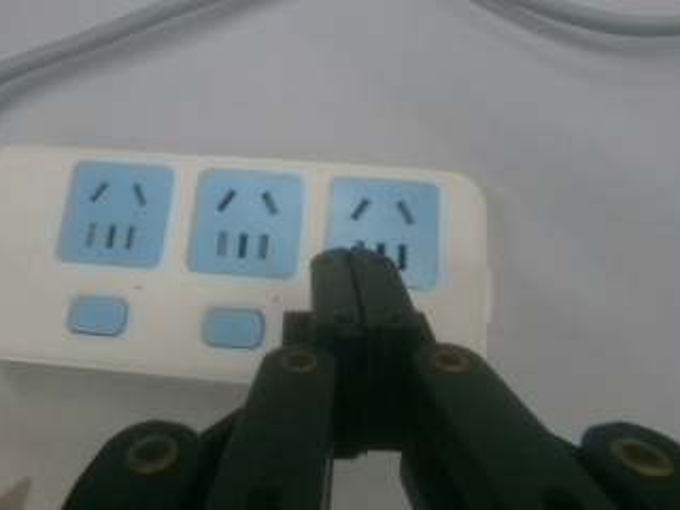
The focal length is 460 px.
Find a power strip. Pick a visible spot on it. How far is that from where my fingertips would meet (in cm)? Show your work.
Where the fingertips would meet: pixel (343, 281), depth ~ 11.2 cm
Power strip: pixel (130, 270), depth ~ 14.2 cm
Forward = object depth - fingertip depth = 14.2 - 11.2 = 3.0 cm
Right of the fingertips ~ -6.3 cm
Down from the fingertips ~ -0.2 cm
Straight-line distance = sqrt(forward**2 + right**2 + down**2) = sqrt(3.0**2 + (-6.3)**2 + (-0.2)**2) = 7.0 cm
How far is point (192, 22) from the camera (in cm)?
19.7
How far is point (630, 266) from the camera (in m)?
0.167
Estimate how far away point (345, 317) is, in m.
0.081
